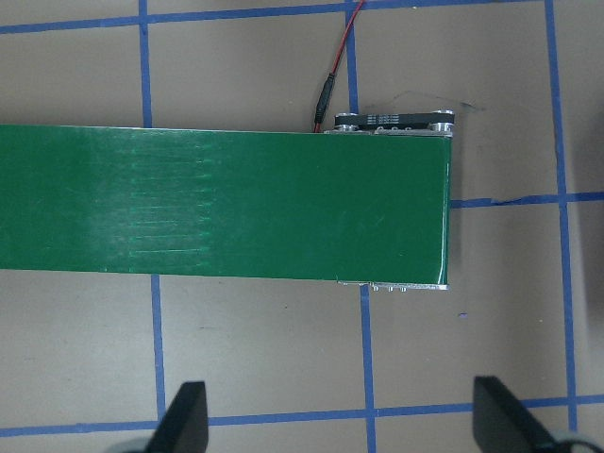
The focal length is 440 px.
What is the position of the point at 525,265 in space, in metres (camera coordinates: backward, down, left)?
(-0.515, 0.050, -0.257)

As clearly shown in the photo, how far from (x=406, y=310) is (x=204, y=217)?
256 millimetres

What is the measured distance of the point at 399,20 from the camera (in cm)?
51.3

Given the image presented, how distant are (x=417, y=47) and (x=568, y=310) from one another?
358 millimetres

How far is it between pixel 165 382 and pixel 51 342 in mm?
144

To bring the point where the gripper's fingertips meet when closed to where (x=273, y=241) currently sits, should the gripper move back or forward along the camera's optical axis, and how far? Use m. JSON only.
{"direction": "forward", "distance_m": 0.289}

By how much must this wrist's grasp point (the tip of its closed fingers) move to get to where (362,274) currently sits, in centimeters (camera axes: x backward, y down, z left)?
(-28.8, -0.8, -4.6)

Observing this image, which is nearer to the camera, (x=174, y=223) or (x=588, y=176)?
(x=174, y=223)

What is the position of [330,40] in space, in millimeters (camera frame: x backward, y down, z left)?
(-514, -216, -27)

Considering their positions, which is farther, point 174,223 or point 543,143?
point 543,143

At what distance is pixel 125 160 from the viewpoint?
1.473 ft

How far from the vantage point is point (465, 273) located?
1.689ft

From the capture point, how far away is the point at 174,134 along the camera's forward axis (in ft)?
1.471

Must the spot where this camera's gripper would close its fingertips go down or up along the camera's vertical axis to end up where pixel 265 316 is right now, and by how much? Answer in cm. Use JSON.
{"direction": "down", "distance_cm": 5.0}

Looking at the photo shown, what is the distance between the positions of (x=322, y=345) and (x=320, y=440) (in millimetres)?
112

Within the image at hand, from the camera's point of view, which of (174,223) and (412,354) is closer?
(174,223)

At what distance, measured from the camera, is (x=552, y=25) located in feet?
1.683

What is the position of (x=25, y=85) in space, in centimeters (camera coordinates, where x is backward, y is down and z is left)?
(-51.4, -16.4, 33.4)

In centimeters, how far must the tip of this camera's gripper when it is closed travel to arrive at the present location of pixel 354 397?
38.6

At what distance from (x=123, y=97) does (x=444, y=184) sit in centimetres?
38.1

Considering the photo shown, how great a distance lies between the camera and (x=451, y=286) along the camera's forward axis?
515 mm

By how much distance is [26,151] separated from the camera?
1.472ft

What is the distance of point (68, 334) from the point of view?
20.26 inches

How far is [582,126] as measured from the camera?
0.514 metres

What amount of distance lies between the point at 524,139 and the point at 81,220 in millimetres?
502
